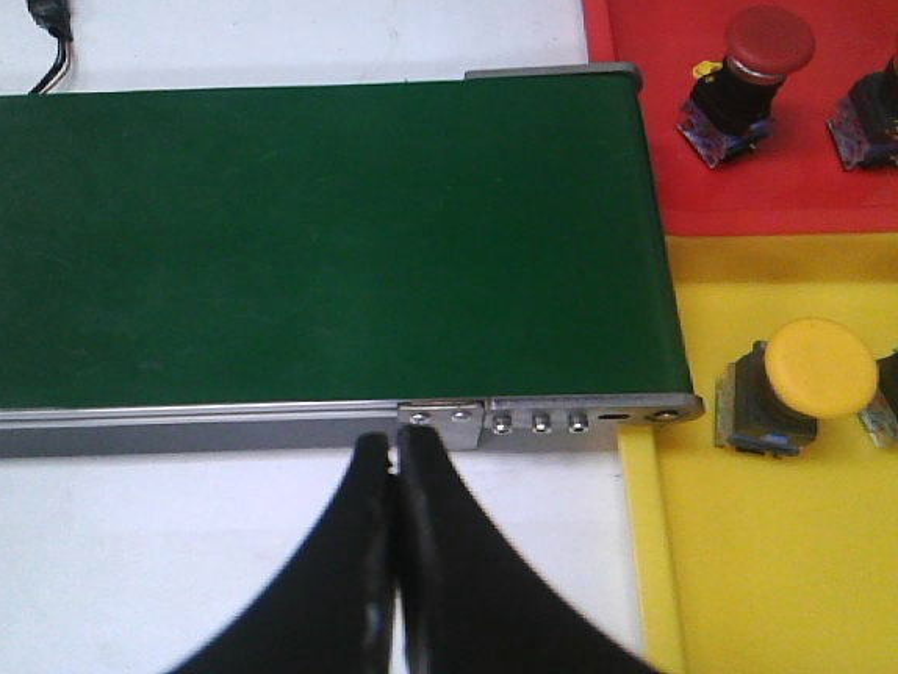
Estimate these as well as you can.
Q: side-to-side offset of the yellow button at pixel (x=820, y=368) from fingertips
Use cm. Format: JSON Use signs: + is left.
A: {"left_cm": -15.0}
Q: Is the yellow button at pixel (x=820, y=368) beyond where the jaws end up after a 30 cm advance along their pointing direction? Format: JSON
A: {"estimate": false}
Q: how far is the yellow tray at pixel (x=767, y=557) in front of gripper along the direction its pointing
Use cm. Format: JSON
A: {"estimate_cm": 16.5}
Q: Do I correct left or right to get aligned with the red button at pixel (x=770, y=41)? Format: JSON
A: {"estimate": "right"}
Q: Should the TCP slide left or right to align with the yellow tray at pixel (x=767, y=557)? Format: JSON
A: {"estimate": "right"}
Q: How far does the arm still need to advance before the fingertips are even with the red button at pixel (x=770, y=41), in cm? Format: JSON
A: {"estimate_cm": 26.1}
